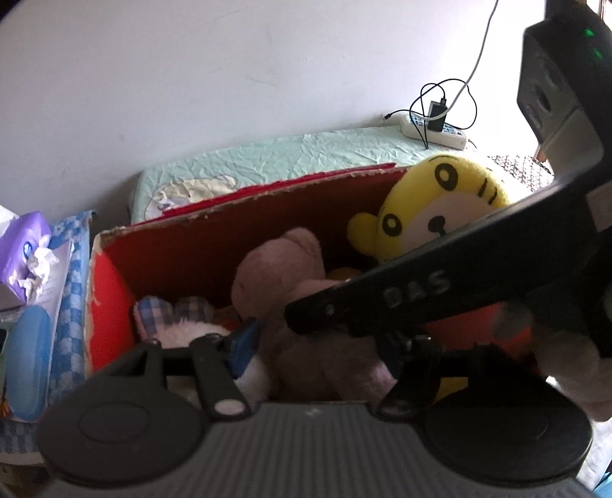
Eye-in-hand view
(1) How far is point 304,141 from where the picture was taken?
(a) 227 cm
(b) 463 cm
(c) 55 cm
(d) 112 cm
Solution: c
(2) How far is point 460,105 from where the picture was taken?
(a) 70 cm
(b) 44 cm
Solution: a
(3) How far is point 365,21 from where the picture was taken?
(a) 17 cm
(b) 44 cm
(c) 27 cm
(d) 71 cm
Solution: b
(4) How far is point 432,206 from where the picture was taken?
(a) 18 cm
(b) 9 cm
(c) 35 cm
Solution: a
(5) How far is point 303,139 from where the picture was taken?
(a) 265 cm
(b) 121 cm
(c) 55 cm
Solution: c
